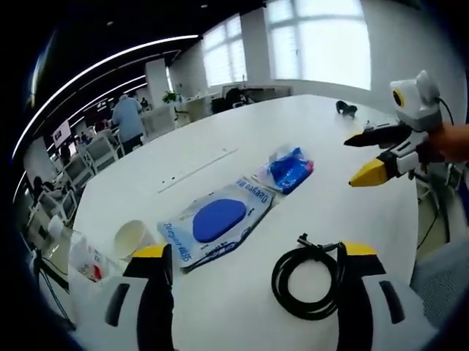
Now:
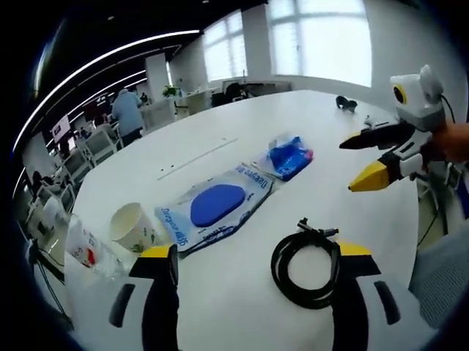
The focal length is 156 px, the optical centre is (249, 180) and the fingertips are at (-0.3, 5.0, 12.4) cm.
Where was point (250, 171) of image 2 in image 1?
[250, 185]
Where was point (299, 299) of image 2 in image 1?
[299, 312]
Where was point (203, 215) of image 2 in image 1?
[205, 230]
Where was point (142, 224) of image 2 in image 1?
[146, 241]
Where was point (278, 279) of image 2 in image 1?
[279, 292]
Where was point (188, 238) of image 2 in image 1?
[191, 254]
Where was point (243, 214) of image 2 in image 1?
[244, 230]
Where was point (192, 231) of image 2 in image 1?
[195, 247]
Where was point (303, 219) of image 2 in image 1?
[303, 234]
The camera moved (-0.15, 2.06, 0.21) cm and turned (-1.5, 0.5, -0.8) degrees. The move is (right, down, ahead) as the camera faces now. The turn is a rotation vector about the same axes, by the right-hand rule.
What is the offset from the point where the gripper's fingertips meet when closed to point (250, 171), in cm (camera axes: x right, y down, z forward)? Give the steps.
Match in image 1: (250, 185)
Lens distortion: small
Corrected for the turn = (250, 185) rotated by (1.5, -0.5, 0.8) degrees = (249, 181)
Parallax in y = 181 - 171 = 10 px
Pixels from centre = 181 - 180 = 1 px
Depth = (focal length · move down - pixels from centre · move ahead) / parallax = (156 · 2.06 - 1 · 0.21) / 10 = (321.36 - 0.21) / 10 = 321.15 / 10 = 32.1 cm
Right of the camera = (x - centre x) · depth / focal length = (250 - 249) · 32.1 / 156 = 0.2 cm
Down from the camera = (y - centre y) · depth / focal length = (171 - 180) · 32.1 / 156 = -1.9 cm
From the fingertips = (right, down, depth) - fingertips = (0.2, -1.9, 32.1) - (-0.3, 5.0, 12.4) = (0.5, -6.9, 19.7) cm
Between the fingers? no
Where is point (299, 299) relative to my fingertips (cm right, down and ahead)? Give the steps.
Match in image 1: (299, 312)
Lens distortion: too large to triangulate
Estimated depth ≈ 13.8 cm
Right of the camera ≈ 5.9 cm
Down from the camera ≈ 14.2 cm
From the fingertips = (right, down, depth) - fingertips = (5.9, 14.2, 13.8) - (-0.3, 5.0, 12.4) = (6.2, 9.2, 1.4) cm
Between the fingers? no
